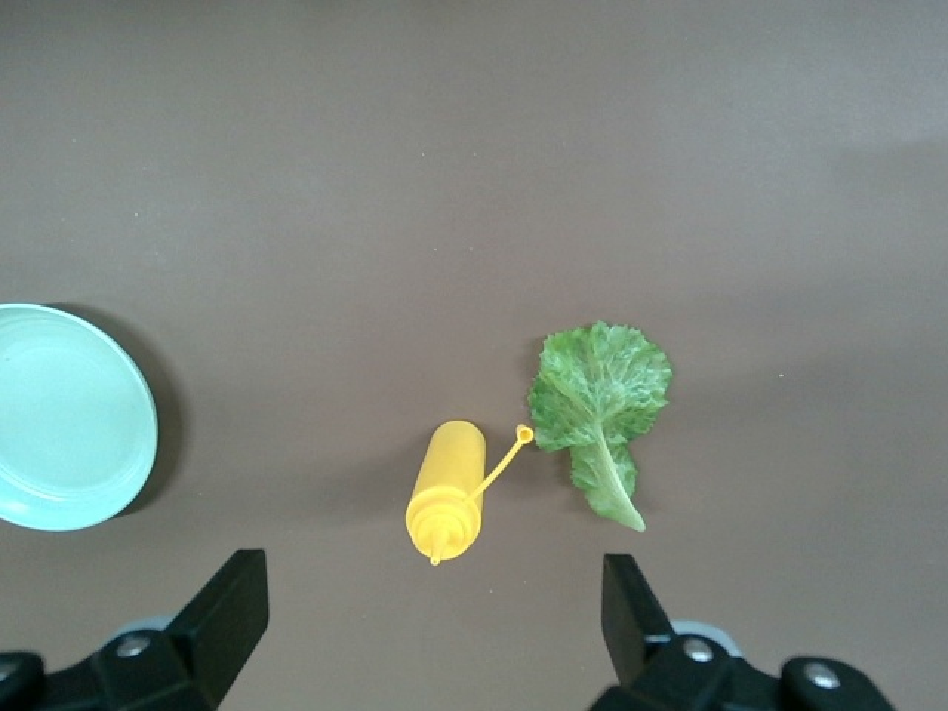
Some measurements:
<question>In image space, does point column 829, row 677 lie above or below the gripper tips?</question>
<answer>Below</answer>
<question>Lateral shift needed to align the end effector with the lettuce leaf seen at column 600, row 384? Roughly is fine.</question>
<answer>112 millimetres right</answer>
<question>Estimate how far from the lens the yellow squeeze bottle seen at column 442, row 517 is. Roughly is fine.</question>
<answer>Approx. 344 millimetres</answer>
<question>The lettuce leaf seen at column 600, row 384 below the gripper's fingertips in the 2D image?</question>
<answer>No</answer>
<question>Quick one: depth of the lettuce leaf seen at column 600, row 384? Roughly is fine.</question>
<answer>Approx. 461 millimetres</answer>
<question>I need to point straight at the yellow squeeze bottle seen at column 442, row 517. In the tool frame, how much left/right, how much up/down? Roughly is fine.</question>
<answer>9 millimetres left, 57 millimetres down</answer>
